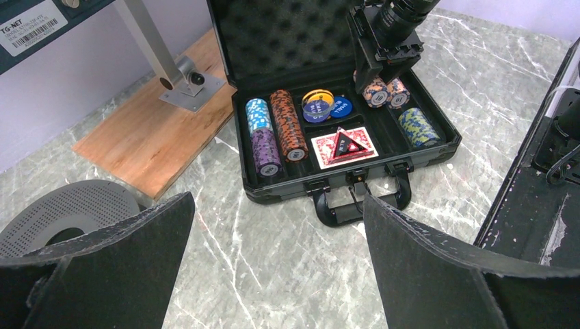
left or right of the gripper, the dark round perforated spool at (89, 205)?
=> It's left for the dark round perforated spool at (89, 205).
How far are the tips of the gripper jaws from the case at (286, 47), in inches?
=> Distance is 17.3 inches.
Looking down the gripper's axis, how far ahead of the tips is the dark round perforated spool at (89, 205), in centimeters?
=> 12.7 centimeters from the fingertips.
